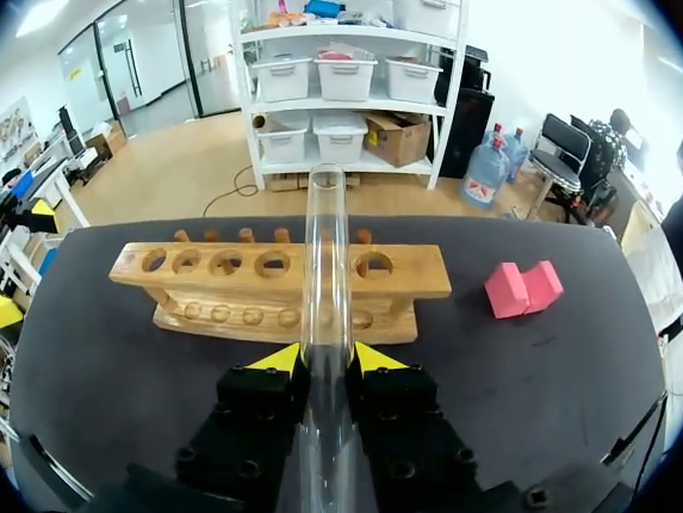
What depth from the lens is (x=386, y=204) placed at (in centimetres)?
148.2

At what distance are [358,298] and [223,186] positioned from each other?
5.856 ft

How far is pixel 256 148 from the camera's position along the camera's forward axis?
1333 millimetres

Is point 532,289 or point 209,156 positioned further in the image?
point 209,156

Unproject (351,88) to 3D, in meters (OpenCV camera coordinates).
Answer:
(0.053, -0.830, 1.051)

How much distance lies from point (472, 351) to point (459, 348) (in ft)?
0.046

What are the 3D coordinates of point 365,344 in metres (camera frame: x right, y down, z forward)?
(0.020, 0.072, 0.198)

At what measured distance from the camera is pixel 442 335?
20.5 centimetres

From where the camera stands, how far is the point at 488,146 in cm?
129.4

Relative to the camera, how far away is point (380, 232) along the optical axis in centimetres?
28.2

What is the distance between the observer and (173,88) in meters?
2.921

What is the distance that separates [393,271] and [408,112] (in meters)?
1.613

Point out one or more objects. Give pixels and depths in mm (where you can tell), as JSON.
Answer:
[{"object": "small pink block", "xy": [521, 291], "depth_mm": 189}, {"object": "test tube", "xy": [328, 273]}]

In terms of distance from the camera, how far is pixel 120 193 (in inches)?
64.27

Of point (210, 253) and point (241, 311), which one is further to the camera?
point (241, 311)

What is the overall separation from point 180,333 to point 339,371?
7.22 inches

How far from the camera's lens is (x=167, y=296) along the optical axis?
18.4 cm

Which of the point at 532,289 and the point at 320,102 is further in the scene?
the point at 320,102
